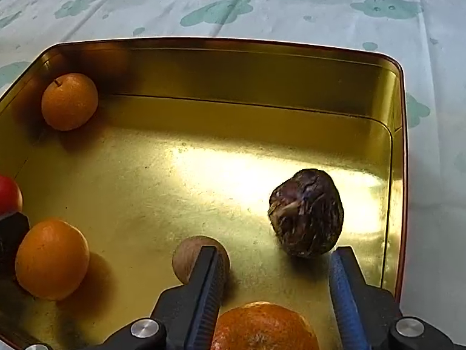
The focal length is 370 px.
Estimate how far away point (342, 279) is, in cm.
10.1
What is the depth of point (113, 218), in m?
0.189
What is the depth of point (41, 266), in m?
0.140
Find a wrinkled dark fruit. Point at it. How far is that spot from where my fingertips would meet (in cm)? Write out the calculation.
Where the fingertips would meet: pixel (279, 265), depth ≈ 12.9 cm
Wrinkled dark fruit: pixel (306, 211), depth ≈ 14.9 cm
Ahead = object depth - fingertip depth = 14.9 - 12.9 = 2.0 cm
Right of the fingertips ≈ 1.1 cm
Down from the fingertips ≈ -1.7 cm
Total distance = sqrt(ahead^2 + right^2 + down^2) = sqrt(2.0^2 + 1.1^2 + (-1.7)^2) = 2.8 cm
